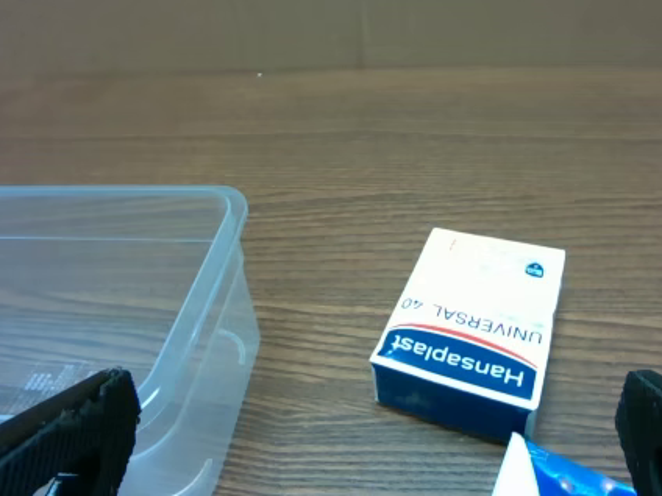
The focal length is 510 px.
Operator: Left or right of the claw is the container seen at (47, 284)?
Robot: That's left.
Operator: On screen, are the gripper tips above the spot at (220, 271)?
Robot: No.
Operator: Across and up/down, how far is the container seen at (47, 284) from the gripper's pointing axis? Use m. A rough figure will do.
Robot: The alignment correction needed for the container seen at (47, 284) in the gripper's own frame is 0.20 m left and 0.10 m down.
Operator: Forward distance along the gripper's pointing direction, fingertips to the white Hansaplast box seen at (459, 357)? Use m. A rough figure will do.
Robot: I'd say 0.12 m.
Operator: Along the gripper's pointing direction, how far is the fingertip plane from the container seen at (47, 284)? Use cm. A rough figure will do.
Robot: I'd say 19 cm.
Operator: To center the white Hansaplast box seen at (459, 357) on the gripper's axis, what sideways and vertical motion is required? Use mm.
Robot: The gripper should go 42 mm right and 92 mm down.
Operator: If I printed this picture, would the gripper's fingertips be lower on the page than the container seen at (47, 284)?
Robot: Yes.
